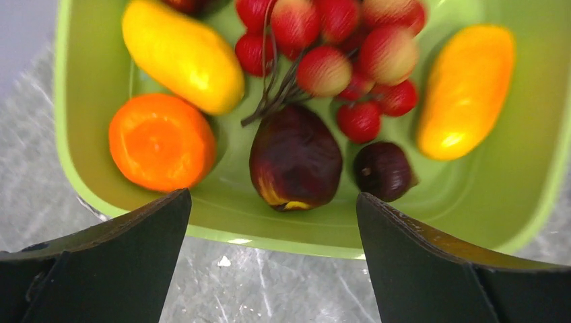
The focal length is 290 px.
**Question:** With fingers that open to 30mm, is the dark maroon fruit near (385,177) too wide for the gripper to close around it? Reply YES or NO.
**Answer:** YES

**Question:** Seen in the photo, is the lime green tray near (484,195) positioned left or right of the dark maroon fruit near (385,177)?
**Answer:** right

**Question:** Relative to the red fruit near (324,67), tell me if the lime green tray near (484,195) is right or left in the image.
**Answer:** right

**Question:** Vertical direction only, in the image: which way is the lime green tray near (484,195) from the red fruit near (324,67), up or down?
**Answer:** down

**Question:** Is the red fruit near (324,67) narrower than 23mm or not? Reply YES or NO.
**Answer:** NO

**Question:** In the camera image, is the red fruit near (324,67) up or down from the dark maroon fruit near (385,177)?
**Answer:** up

